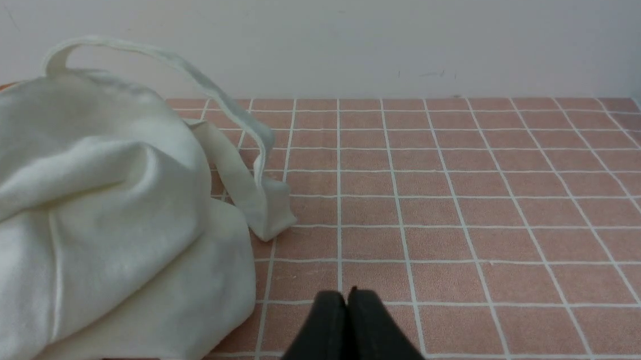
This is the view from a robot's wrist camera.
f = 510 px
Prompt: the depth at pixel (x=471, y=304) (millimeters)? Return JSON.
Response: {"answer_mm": 338}

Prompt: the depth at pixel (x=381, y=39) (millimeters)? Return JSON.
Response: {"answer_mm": 555}

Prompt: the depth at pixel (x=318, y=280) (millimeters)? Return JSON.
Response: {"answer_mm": 358}

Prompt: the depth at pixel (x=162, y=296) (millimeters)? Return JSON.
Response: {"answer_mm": 277}

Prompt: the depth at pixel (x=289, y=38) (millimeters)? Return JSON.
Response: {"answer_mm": 556}

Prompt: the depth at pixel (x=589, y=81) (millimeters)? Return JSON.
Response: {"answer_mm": 583}

